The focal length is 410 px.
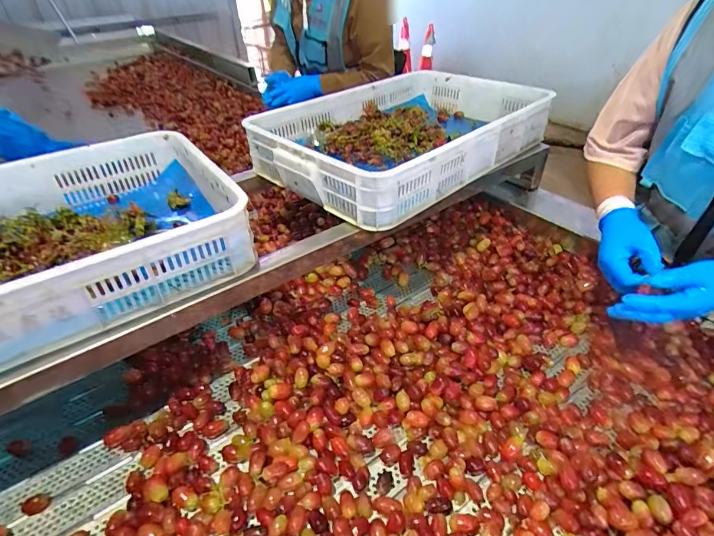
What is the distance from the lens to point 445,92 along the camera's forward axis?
1096mm

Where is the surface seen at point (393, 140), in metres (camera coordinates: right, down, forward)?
(0.080, -0.281, 0.901)

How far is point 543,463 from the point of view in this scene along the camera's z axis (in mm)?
524

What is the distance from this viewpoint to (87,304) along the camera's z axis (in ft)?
1.618

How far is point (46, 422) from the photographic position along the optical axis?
24.10 inches

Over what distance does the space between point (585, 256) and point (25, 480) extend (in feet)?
3.312

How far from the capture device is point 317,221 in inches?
38.30

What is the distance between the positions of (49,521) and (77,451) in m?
0.095

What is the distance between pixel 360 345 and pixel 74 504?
0.428 metres

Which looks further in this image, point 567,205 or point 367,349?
point 567,205

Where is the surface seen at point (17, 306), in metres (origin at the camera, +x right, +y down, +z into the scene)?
(-0.377, 0.042, 0.453)

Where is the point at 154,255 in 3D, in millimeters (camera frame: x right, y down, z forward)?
(-250, -15, 503)

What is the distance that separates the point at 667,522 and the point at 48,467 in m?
0.763

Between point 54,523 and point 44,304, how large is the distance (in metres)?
0.271

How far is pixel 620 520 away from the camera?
0.452 metres

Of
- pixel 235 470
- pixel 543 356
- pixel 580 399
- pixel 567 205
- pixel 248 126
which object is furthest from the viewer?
pixel 567 205

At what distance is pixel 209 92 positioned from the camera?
2105 millimetres

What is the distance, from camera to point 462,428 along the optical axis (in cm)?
55.9

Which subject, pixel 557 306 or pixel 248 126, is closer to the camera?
pixel 557 306

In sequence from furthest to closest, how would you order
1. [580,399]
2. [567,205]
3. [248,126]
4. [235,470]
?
[567,205], [248,126], [580,399], [235,470]

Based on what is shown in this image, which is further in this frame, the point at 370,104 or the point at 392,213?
the point at 370,104

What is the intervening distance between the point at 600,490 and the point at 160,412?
589 mm

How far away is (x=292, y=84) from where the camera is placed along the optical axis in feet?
4.170
